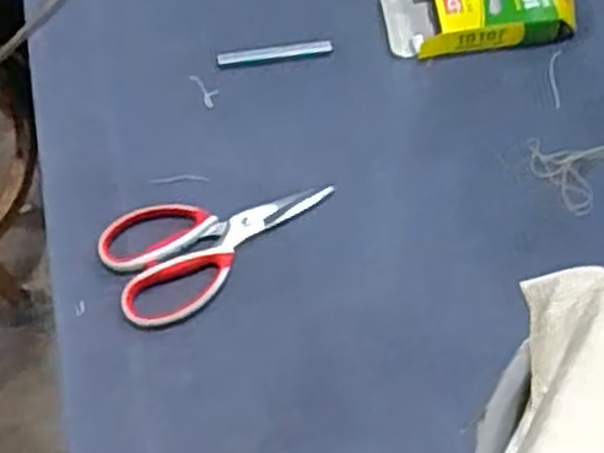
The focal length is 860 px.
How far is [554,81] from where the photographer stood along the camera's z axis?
0.770m

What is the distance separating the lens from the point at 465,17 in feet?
2.489

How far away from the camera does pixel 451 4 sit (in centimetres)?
76.6

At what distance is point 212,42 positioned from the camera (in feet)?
2.651

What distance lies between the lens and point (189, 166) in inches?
29.19

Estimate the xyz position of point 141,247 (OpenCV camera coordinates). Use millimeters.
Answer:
(-129, 17, 710)

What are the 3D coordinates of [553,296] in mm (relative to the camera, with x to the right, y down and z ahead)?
(125, 35, 416)

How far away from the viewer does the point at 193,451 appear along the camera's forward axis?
2.134 ft

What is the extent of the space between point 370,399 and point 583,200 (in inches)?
9.79

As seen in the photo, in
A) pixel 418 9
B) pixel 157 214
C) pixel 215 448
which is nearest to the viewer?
pixel 215 448

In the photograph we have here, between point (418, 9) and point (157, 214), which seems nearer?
point (157, 214)

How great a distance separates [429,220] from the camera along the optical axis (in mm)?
705

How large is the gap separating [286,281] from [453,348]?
144 mm

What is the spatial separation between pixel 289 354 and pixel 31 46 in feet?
1.291

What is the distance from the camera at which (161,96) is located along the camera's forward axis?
778mm

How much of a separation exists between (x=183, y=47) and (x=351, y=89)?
0.165m

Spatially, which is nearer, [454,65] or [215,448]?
[215,448]

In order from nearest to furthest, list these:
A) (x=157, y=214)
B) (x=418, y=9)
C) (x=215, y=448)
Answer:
1. (x=215, y=448)
2. (x=157, y=214)
3. (x=418, y=9)

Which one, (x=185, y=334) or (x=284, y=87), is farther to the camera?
(x=284, y=87)

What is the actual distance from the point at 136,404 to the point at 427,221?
0.892 feet

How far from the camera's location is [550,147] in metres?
0.736

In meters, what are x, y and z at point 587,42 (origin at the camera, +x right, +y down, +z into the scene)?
(0.266, -0.172, 0.782)

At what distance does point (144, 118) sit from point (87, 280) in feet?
0.515
